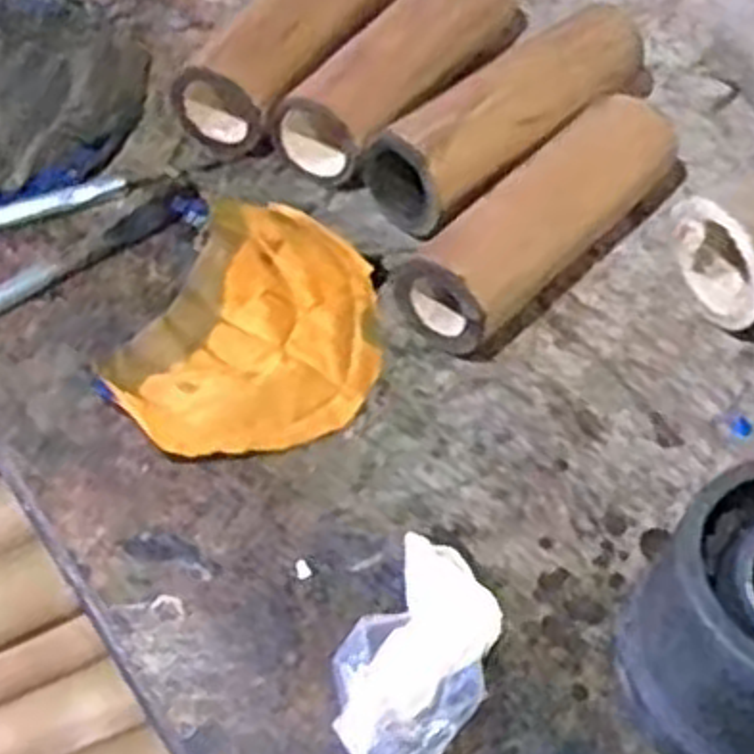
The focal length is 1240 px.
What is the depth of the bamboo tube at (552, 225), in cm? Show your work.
Edges: (414, 326), (670, 122)
Physical size ≈ 17.4 cm
Size in the image = √((670 − 414)² + (326 − 122)²) = 327 px
Depth = focal length × physical size ÷ size in the image = 1240 × 17.4 ÷ 327 = 66.0 cm
